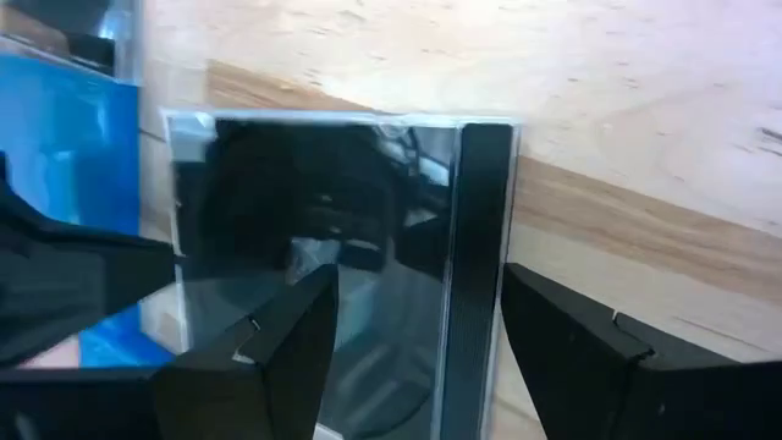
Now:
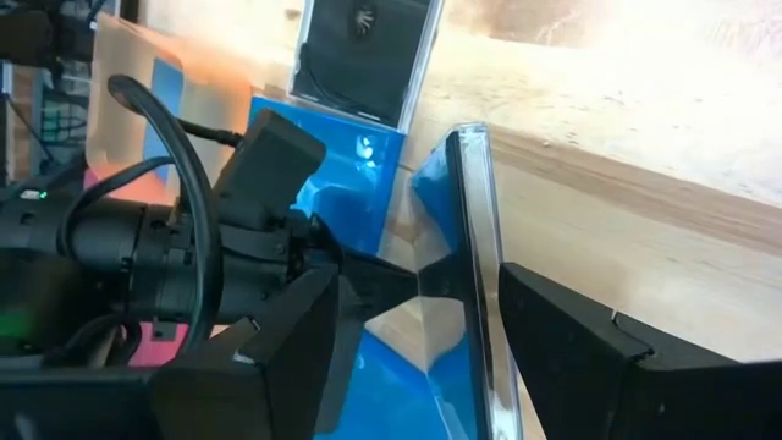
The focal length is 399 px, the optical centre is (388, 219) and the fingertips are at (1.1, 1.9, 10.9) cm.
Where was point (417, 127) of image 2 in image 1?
[149, 74]
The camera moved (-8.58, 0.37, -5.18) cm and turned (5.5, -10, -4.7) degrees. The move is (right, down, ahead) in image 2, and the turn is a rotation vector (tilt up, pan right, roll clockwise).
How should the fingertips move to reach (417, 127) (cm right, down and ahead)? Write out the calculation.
Same point in image 1: (149, 74)
Lens distortion: small
With the camera's turn undone = (149, 74) rotated by (-5.5, 10, 4.7) degrees = (250, 111)
Parallax in x = 250 − 417 = -167 px
Pixels from centre = 250 − 388 = -138 px
Depth = (focal length × move right − pixels from centre × move ahead) / parallax = (399 × (-8.58) − (-138) × (-5.18)) / (-167) = (-3423.42 − 714.84) / (-167) = -4138.26 / (-167) = 24.8 cm
Right of the camera = (x − centre x) × depth / focal length = (417 − 388) × 24.8 / 399 = 1.8 cm
Down from the camera = (y − centre y) × depth / focal length = (127 − 219) × 24.8 / 399 = -5.7 cm
From the fingertips = (right, down, depth) − fingertips = (1.8, -5.7, 24.8) − (1.1, 1.9, 10.9) = (0.7, -7.6, 13.9) cm
Between the fingers? no
